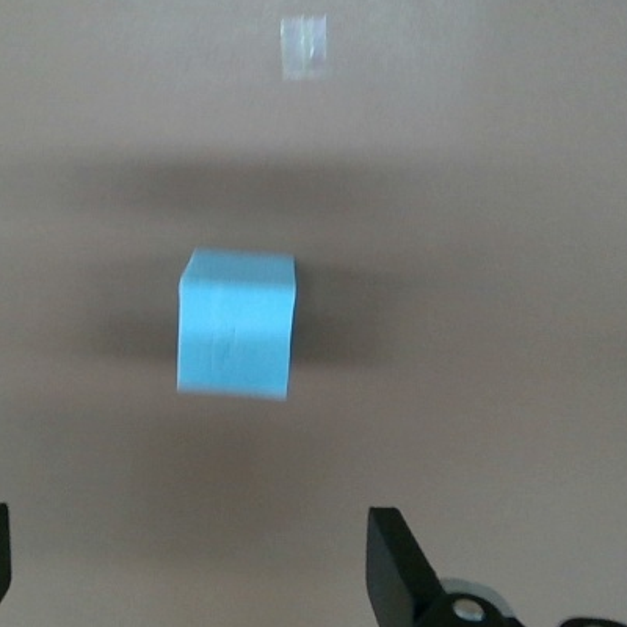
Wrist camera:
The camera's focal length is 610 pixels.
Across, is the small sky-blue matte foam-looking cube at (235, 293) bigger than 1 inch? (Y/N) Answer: Y.
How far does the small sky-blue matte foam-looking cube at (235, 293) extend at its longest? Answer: 3.2 inches.
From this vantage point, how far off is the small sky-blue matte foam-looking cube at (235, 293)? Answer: 12.1 inches.
